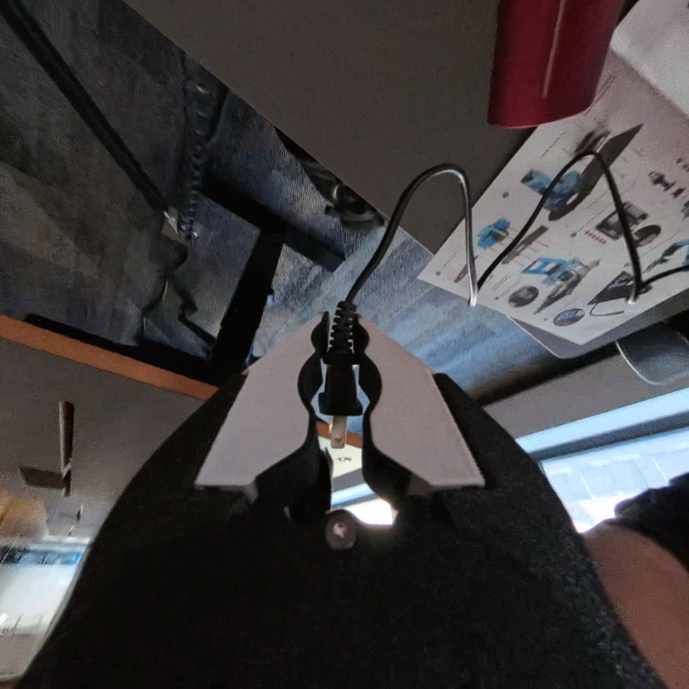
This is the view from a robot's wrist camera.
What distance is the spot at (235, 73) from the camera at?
8.2 in
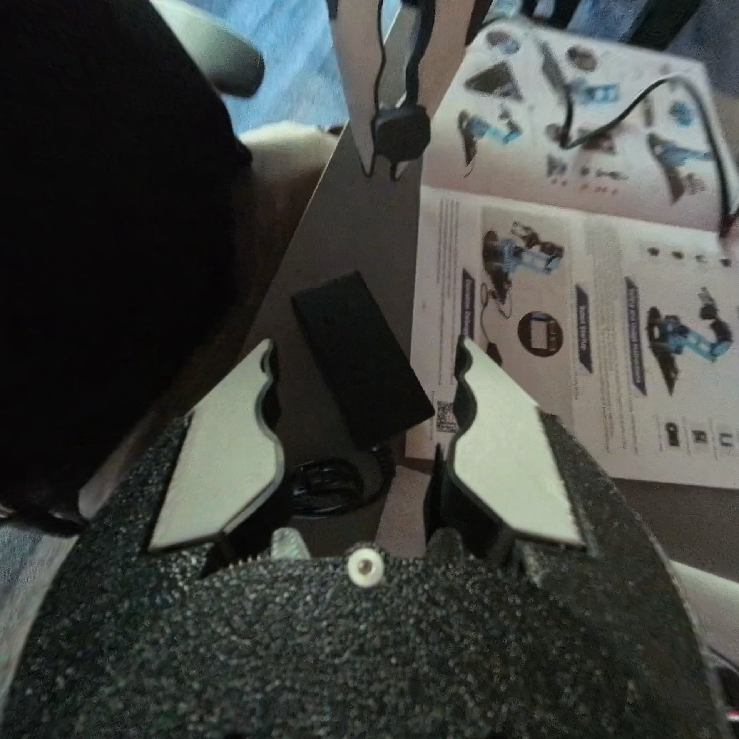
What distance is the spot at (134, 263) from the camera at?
8.5 in
